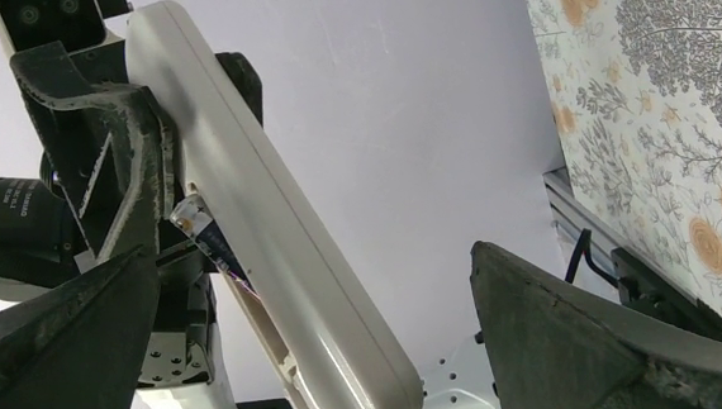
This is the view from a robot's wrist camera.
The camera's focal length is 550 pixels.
Q: Could you check if point (223, 317) is closer to the camera than 1.1 meters?
A: Yes
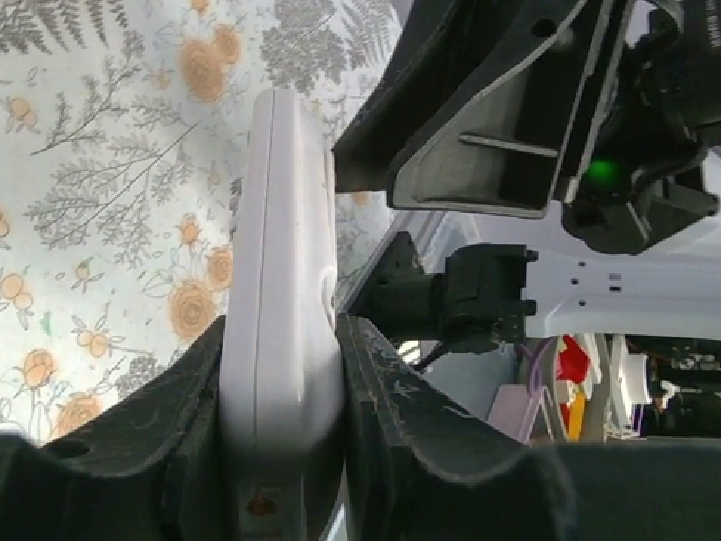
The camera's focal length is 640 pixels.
Q: Could you check if point (50, 485) is closer to the camera than 0.08 meters?
A: Yes
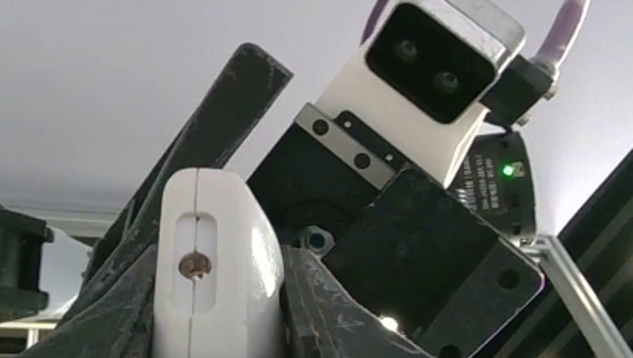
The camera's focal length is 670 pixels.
Q: Could you check if point (632, 290) is closer to the camera than 2 meters?
A: No
